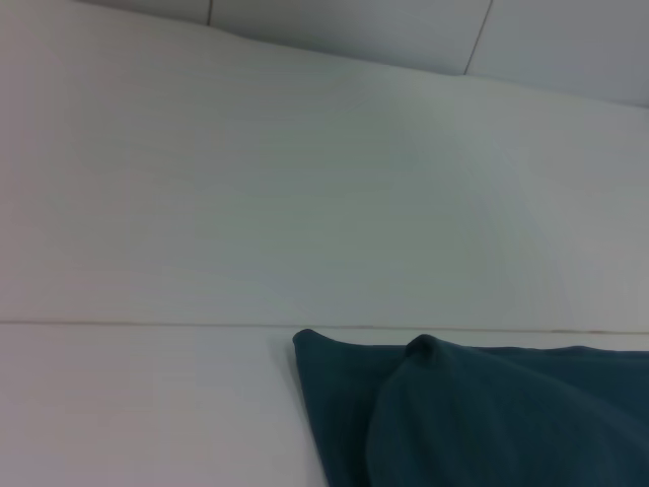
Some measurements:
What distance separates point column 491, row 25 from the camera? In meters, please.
Point column 491, row 25 sits about 0.905 meters away.

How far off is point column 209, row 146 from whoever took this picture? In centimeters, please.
52.7 centimeters.

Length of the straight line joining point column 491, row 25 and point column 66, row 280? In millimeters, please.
Roughly 763 millimeters in a straight line.

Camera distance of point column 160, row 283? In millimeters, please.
361 millimeters from the camera.

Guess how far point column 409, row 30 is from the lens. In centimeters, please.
Maybe 88.0 centimeters.

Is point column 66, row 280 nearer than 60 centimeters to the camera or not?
yep

